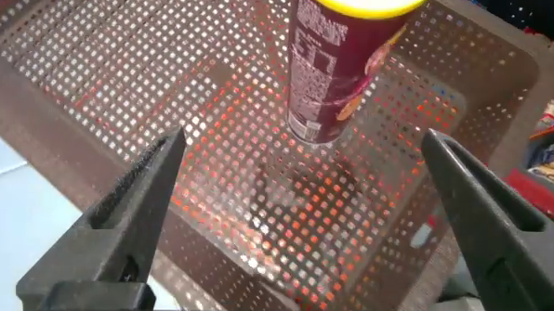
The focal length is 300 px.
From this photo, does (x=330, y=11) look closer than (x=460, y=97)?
Yes

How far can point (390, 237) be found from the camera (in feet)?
0.939

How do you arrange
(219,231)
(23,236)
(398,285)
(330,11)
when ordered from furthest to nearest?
(23,236)
(219,231)
(398,285)
(330,11)

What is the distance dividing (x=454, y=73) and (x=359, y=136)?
0.118 meters

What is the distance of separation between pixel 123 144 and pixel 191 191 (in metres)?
0.089

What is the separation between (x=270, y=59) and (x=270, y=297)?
241mm

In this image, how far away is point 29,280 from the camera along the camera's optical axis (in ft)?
0.215

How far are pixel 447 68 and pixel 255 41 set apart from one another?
0.206 meters

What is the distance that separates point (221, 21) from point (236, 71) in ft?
0.210

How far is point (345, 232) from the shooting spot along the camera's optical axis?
29.3 centimetres

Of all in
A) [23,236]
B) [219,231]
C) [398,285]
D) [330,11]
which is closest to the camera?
[330,11]

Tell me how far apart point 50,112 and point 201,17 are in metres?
0.192

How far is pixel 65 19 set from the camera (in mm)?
346

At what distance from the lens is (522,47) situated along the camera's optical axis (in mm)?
260

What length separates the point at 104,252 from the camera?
72 millimetres

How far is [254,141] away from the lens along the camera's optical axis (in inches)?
12.38

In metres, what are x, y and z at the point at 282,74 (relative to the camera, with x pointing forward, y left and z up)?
(0.329, -0.006, 0.087)

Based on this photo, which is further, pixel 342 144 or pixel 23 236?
pixel 23 236

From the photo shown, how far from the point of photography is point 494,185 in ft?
0.305

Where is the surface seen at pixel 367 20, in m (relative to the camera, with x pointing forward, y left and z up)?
(0.124, -0.037, 0.055)

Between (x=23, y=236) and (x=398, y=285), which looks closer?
(x=398, y=285)

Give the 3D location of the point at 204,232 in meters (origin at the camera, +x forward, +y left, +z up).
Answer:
(0.292, 0.069, -0.074)

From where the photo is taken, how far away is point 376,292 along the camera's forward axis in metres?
0.250
